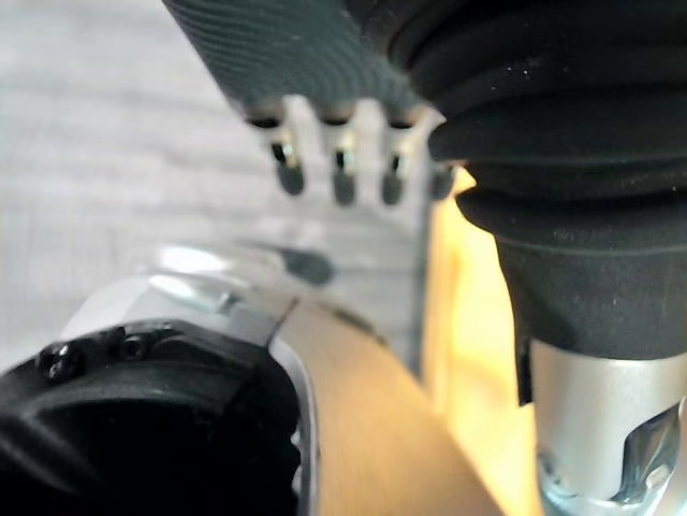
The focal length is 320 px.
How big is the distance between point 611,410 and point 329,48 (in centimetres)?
10.9

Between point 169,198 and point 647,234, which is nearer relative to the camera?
point 647,234

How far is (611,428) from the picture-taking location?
0.263 feet

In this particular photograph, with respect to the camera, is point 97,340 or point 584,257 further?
point 97,340

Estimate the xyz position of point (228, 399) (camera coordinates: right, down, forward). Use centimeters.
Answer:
(-3.4, 3.6, 9.0)

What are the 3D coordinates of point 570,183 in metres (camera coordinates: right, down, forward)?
(0.037, -0.014, 0.056)

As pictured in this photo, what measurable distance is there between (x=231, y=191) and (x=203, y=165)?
6.0 centimetres

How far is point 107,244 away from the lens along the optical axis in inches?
19.79

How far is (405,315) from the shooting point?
600 millimetres

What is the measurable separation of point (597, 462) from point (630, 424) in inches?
0.64

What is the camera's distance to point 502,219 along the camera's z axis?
6.8cm

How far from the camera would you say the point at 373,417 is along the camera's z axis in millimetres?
87

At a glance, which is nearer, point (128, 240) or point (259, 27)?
point (259, 27)

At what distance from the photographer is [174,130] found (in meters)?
0.521

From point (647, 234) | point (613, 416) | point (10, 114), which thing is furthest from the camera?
point (10, 114)

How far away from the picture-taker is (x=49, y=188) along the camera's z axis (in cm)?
48.3

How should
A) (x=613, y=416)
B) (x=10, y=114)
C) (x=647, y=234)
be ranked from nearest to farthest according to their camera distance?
(x=647, y=234)
(x=613, y=416)
(x=10, y=114)

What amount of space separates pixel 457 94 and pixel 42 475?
0.135 metres

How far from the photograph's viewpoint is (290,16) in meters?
0.069

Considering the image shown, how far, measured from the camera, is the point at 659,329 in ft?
0.222

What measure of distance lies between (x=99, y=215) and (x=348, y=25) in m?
0.581

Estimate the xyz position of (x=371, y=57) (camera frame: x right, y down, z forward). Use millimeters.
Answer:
(5, -49, 76)

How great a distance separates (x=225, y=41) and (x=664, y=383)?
12.8 cm
